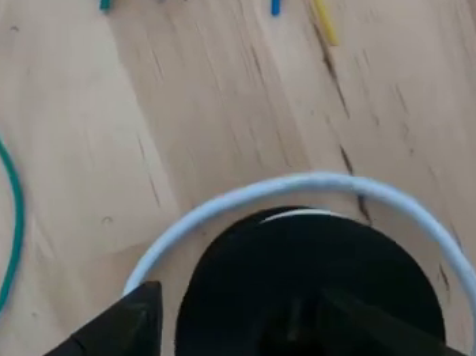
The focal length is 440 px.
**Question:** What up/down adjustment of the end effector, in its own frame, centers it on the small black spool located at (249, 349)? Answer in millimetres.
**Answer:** down: 16 mm

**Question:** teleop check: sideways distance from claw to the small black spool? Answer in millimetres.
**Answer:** right: 2 mm

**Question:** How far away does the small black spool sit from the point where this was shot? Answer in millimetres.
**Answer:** approx. 118 mm

